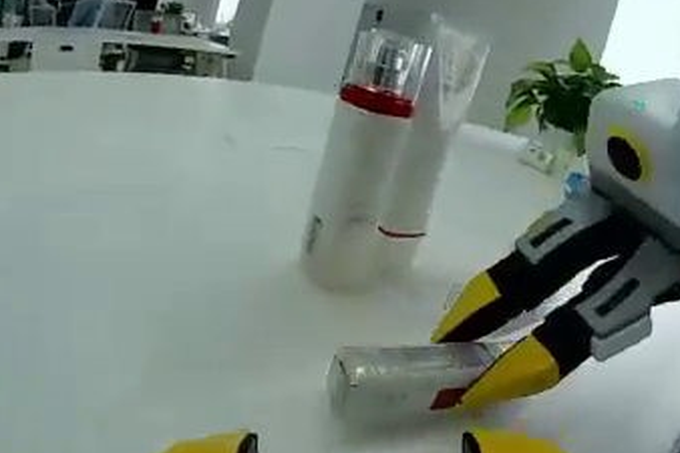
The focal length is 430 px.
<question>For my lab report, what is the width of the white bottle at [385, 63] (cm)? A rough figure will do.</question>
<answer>4</answer>
